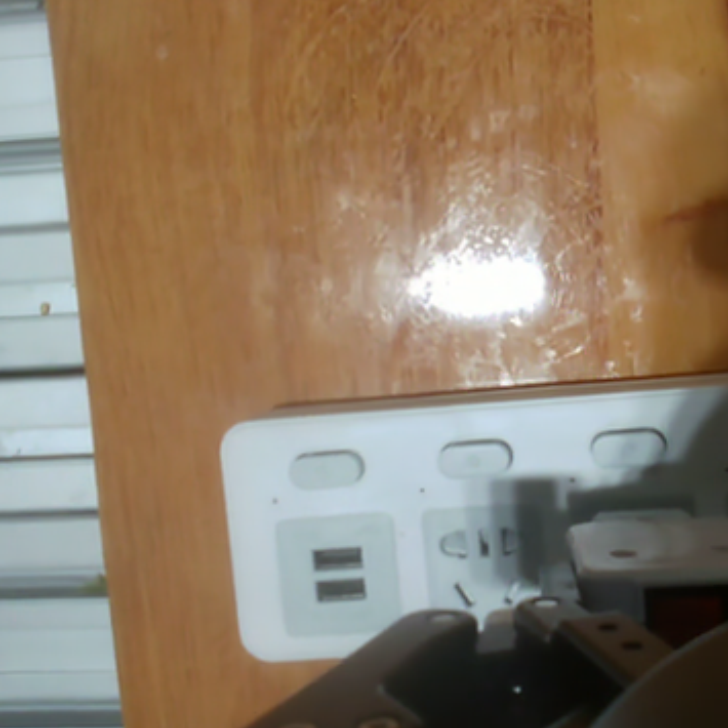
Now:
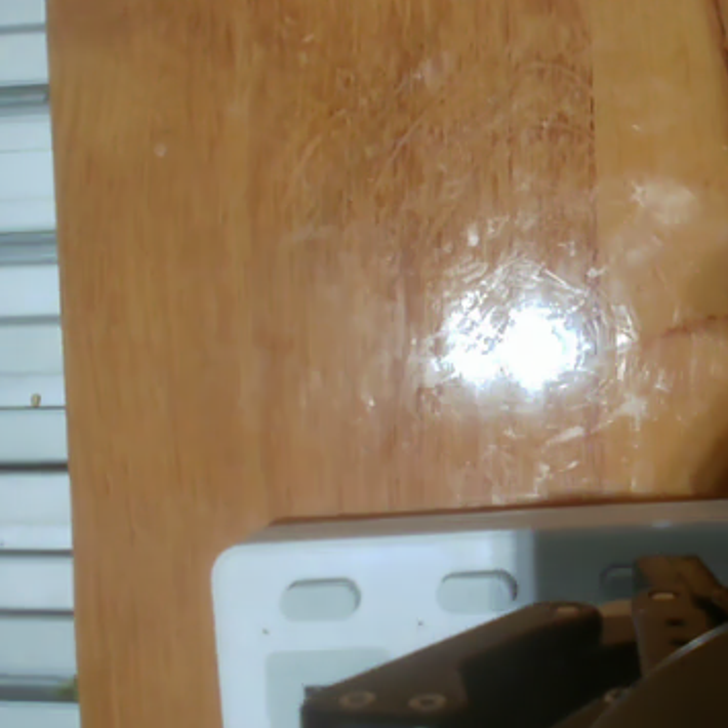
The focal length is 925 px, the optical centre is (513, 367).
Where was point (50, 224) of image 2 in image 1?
[53, 130]
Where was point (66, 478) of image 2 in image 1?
[83, 381]
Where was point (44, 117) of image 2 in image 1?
[42, 22]
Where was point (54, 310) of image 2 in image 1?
[62, 217]
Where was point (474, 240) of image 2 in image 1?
[477, 135]
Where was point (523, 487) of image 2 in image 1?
[531, 371]
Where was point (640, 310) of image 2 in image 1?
[640, 199]
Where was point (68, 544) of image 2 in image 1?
[89, 446]
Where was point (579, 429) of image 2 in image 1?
[583, 315]
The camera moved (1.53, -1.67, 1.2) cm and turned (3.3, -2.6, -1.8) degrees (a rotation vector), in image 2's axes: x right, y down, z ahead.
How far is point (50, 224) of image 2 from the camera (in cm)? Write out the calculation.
Same point in image 1: (53, 130)
Lens distortion: small
Without the rotation = (53, 130) rotated by (-3.3, 2.6, 1.8) degrees = (116, 177)
Shift in x = 116 - 50 = 66 px
Pixels from centre = 116 - 513 = -397 px
Depth = (focal length * move right - pixels from centre * move ahead) / shift = (925 * 1.53 - (-397) * 1.2) / 66 = (1415.25 - (-476.4)) / 66 = 1891.65 / 66 = 28.7 cm
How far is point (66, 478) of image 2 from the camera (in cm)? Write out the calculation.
Same point in image 1: (83, 381)
Lens distortion: small
Without the rotation = (83, 381) rotated by (-3.3, 2.6, 1.8) degrees = (131, 421)
Shift in x = 131 - 66 = 65 px
Pixels from centre = 131 - 513 = -382 px
Depth = (focal length * move right - pixels from centre * move ahead) / shift = (925 * 1.53 - (-382) * 1.2) / 65 = (1415.25 - (-458.4)) / 65 = 1873.65 / 65 = 28.8 cm
